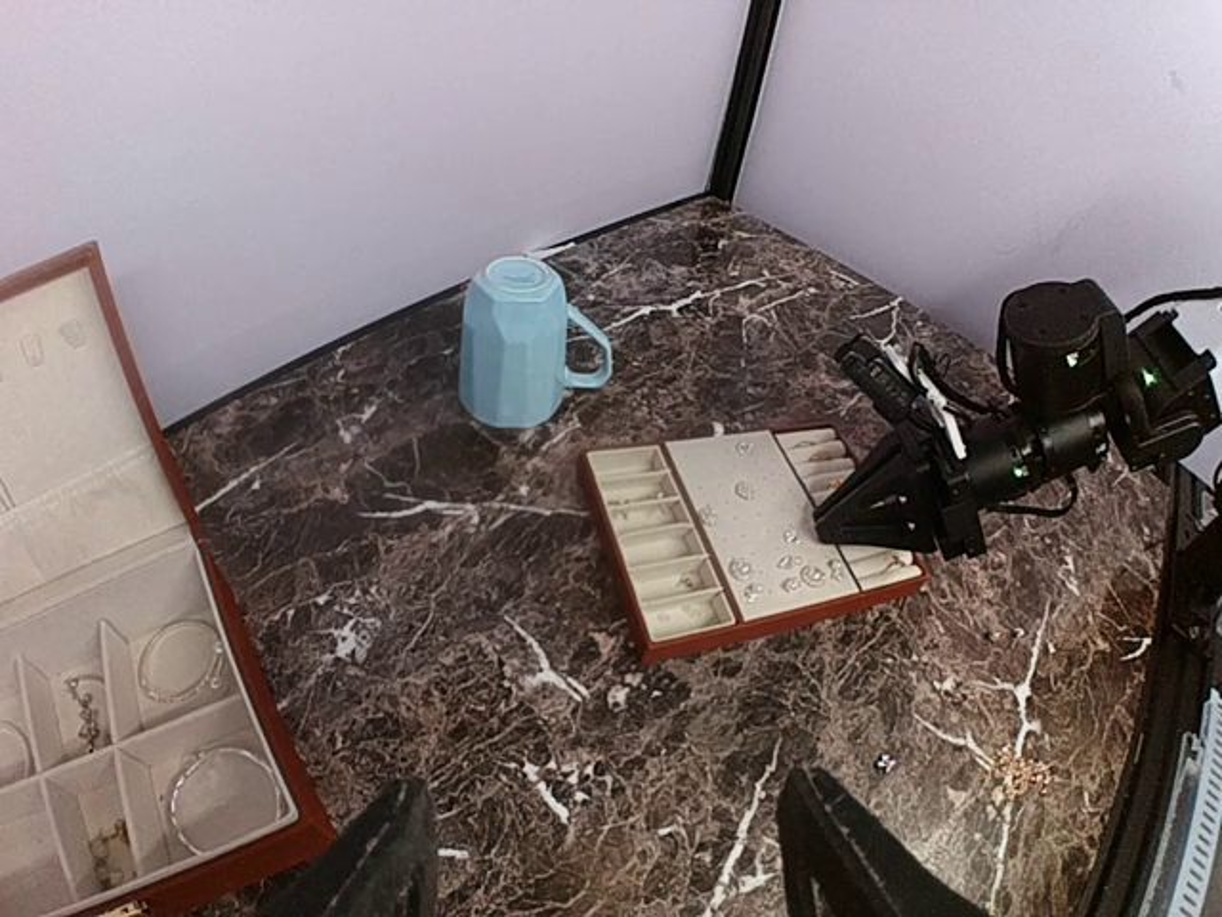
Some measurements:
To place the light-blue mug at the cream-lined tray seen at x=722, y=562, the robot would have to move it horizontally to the right in the image.
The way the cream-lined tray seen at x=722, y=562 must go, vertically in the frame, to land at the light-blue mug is up.
